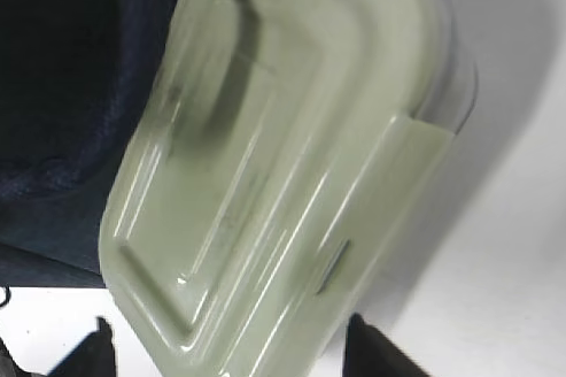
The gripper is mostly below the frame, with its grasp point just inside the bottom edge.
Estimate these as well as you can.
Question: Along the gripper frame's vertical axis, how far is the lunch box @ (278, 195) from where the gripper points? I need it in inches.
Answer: up 0.9 in

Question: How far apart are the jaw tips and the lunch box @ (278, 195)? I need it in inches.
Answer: approx 2.0 in

